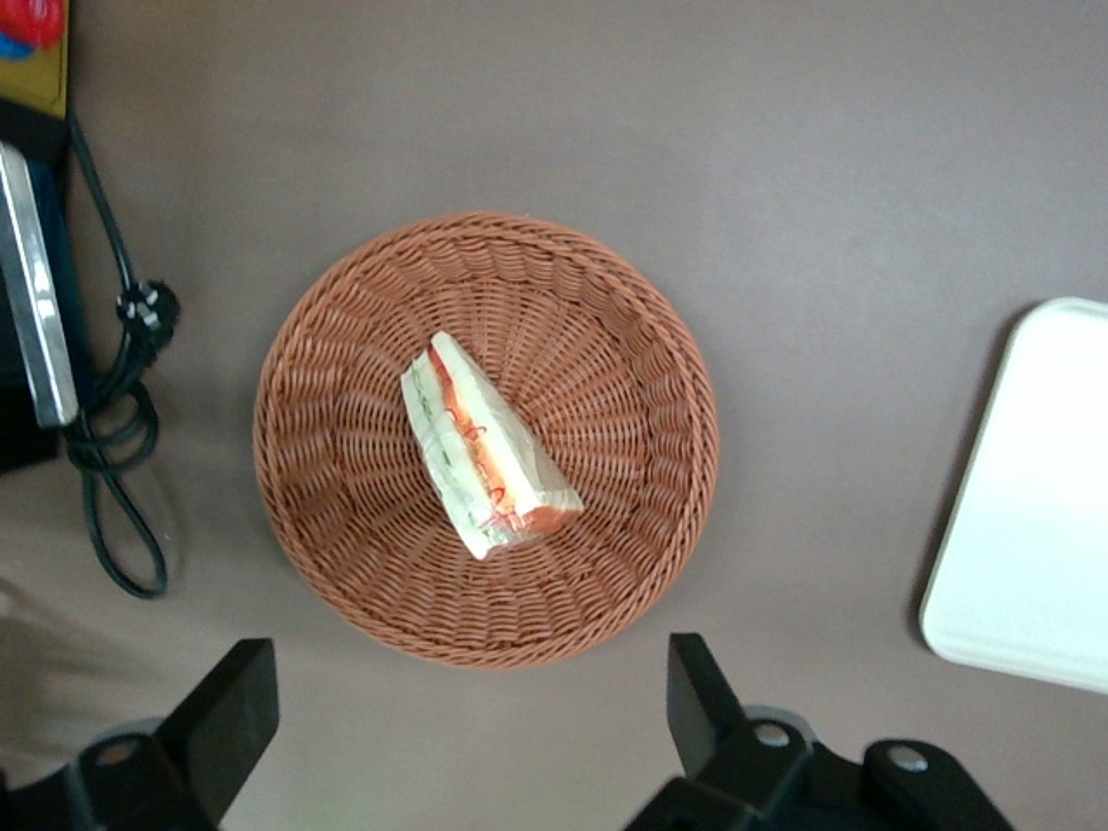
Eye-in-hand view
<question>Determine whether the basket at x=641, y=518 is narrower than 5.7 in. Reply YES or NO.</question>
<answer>NO</answer>
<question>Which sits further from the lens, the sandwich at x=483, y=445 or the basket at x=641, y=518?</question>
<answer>That's the basket.</answer>
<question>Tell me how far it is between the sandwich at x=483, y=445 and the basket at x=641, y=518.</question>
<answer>approx 13.9 cm</answer>
